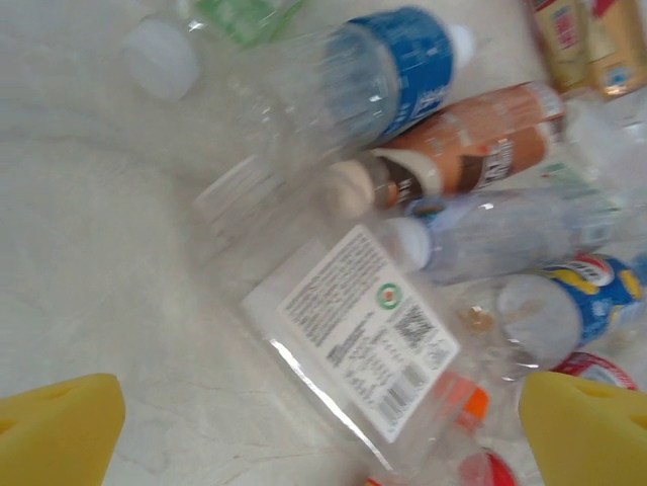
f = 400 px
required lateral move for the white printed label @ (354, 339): right
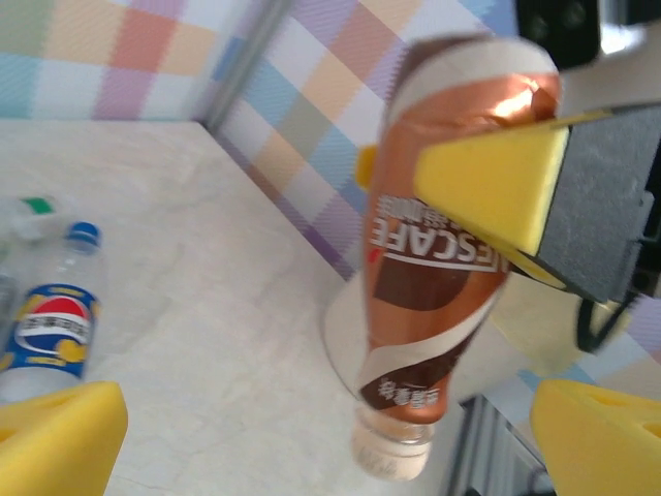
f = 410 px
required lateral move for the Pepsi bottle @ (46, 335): left
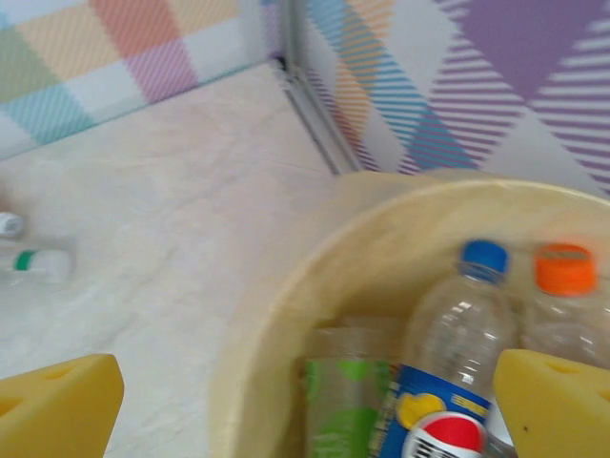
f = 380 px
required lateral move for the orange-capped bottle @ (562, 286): right
